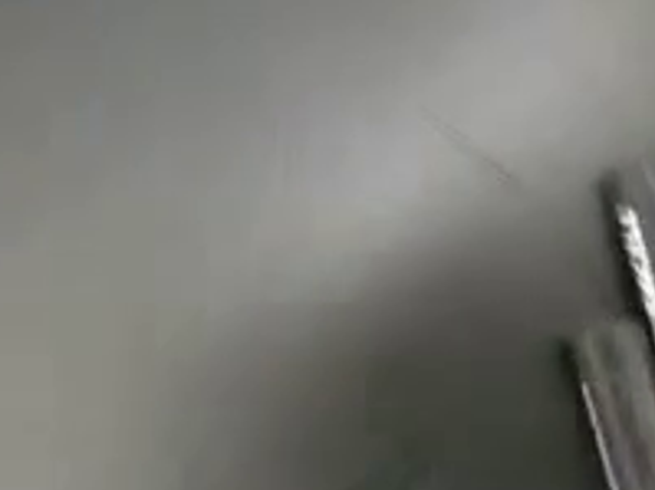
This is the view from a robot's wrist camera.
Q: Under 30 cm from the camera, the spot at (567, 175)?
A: Yes
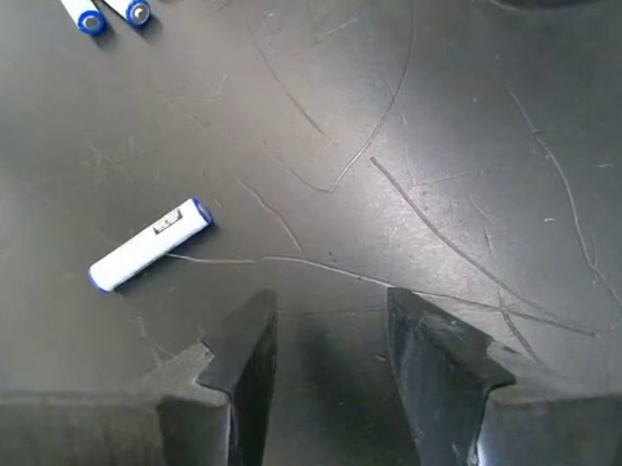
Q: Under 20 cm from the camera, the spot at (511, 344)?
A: Yes
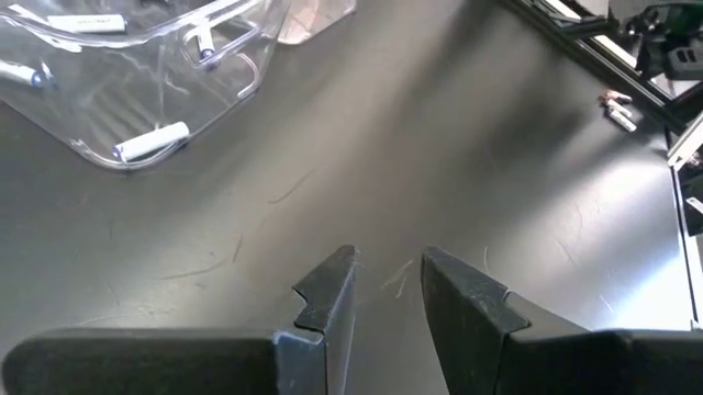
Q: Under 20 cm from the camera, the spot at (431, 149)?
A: No
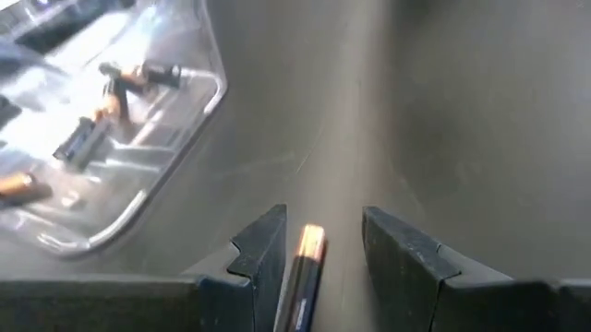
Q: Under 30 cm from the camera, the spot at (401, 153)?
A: Yes
